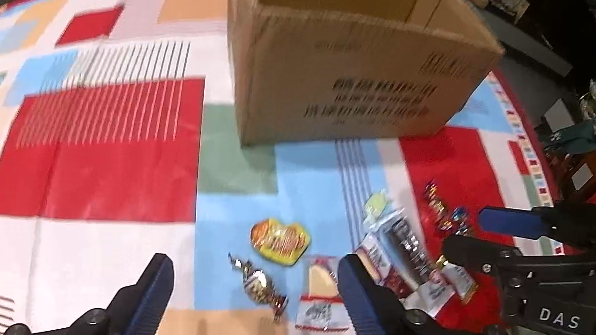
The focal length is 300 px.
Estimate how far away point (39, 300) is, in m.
0.20
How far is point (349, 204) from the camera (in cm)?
26.4
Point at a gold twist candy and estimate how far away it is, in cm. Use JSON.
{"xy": [259, 286], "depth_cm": 21.6}
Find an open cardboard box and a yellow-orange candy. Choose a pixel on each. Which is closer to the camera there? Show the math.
Open cardboard box: pixel (356, 72), depth ≈ 19.8 cm
Yellow-orange candy: pixel (281, 240), depth ≈ 22.9 cm
Depths: 19.8 < 22.9
Answer: open cardboard box
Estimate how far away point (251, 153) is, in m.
0.28
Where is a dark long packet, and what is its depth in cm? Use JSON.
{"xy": [408, 245], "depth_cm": 23.4}
